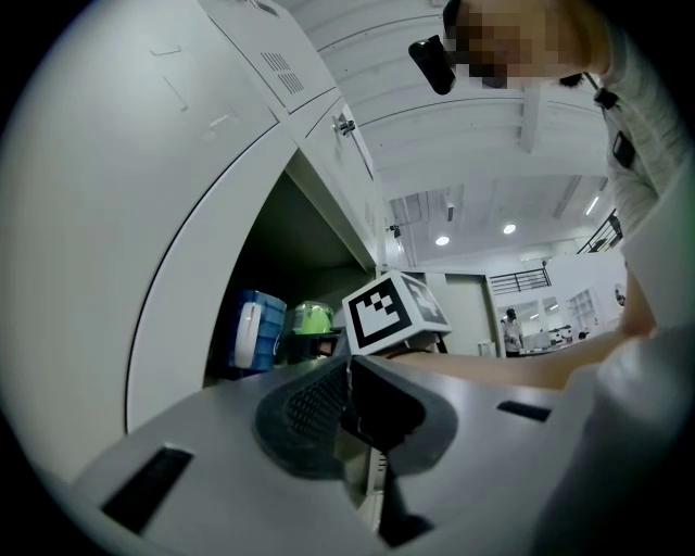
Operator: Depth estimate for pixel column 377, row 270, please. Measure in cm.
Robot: About 31.3cm.
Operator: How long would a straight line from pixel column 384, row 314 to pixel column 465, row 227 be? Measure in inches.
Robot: About 209.1in.
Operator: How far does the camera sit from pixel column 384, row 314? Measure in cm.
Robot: About 14.8cm.
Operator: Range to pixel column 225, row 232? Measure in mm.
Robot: About 66mm.
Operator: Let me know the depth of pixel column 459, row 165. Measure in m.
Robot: About 1.258m.
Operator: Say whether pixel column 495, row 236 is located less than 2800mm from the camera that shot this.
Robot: No.
